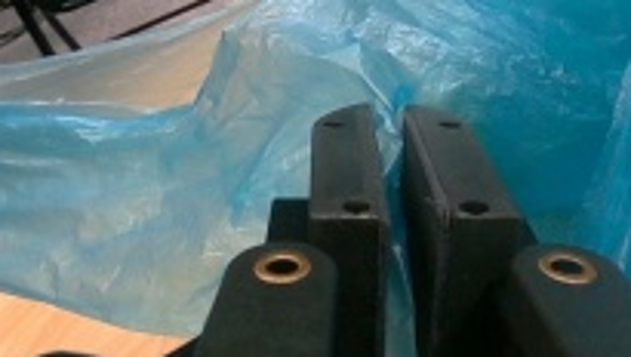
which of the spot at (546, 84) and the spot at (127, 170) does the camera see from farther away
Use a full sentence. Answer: Of the spot at (546, 84) and the spot at (127, 170), the more remote from the camera is the spot at (127, 170).
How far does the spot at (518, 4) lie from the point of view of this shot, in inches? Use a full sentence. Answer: The spot at (518, 4) has a depth from the camera of 5.1 inches.
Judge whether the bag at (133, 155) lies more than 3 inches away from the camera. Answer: yes
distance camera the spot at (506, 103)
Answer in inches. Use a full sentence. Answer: The z-distance from the camera to the spot at (506, 103) is 4.9 inches.
